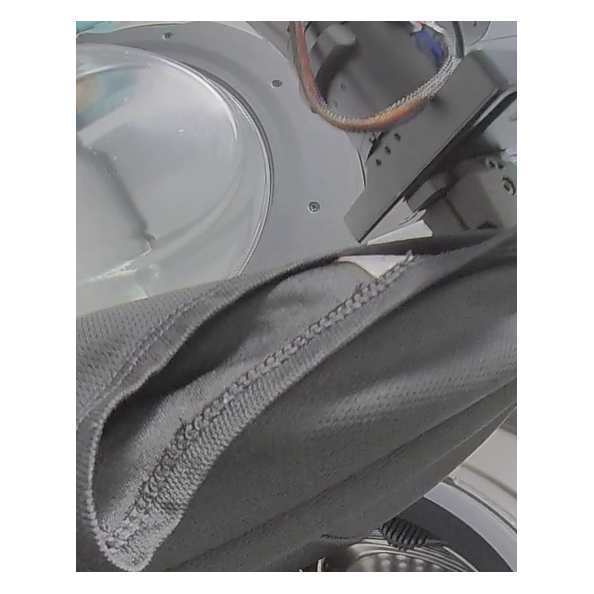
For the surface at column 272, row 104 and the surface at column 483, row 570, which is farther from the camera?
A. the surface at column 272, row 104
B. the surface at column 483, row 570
A
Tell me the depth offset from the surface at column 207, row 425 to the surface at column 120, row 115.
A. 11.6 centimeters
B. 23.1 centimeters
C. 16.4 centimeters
B
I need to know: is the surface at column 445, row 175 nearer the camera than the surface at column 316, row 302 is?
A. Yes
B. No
B
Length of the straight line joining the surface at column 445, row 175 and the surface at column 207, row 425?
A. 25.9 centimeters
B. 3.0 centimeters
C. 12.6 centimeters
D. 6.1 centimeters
C
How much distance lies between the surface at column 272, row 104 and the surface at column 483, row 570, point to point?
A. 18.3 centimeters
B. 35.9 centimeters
B
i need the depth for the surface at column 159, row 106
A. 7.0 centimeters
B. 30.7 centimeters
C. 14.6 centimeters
B
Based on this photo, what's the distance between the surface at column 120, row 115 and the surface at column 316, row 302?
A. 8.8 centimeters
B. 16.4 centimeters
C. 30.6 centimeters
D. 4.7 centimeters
C
